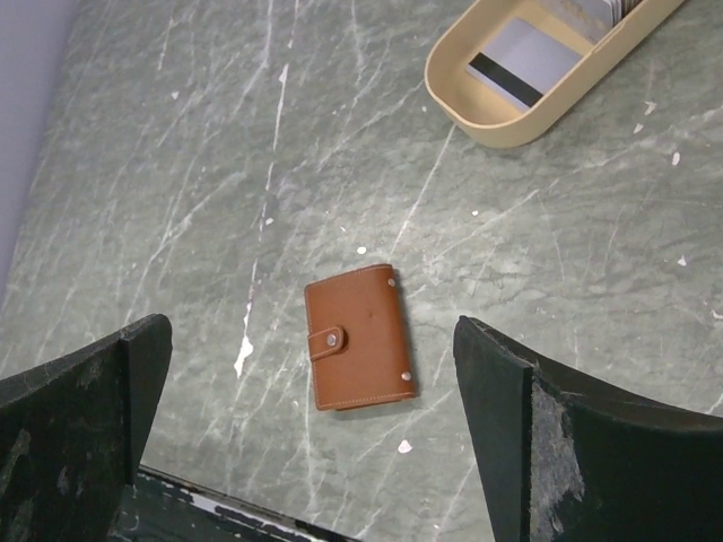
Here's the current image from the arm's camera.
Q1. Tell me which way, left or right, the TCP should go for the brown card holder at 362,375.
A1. right

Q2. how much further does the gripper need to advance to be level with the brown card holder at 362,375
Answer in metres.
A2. 0.095 metres

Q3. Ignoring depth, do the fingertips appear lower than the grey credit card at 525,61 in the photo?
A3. yes

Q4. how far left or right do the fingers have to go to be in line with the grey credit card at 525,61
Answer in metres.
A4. 0.154 metres right

